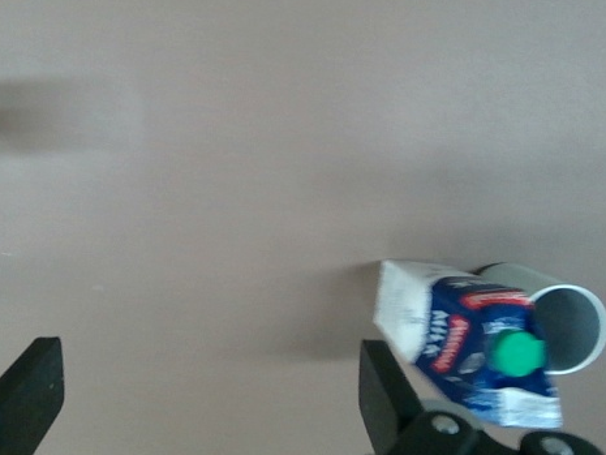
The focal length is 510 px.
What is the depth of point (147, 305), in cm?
54.3
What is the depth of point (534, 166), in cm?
53.9
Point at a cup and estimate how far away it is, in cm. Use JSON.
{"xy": [570, 313], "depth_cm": 49.0}
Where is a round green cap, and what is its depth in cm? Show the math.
Pixel: (518, 355)
Opposite edges: (491, 353), (545, 353)
Span in pixels = 545 − 491 = 54 px
Actual span ≈ 3.7 cm
Distance from the camera = focal length × actual span ÷ span in pixels = 510 × 3.7 ÷ 54 = 34.9 cm
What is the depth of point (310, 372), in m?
0.55
